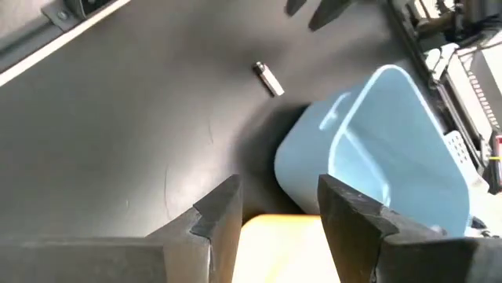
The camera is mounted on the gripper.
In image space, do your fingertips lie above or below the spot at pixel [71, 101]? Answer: Below
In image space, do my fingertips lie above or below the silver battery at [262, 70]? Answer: Below
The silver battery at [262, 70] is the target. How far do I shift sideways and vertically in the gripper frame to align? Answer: 0.2 centimeters right and 2.7 centimeters up
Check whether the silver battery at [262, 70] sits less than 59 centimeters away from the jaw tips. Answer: Yes
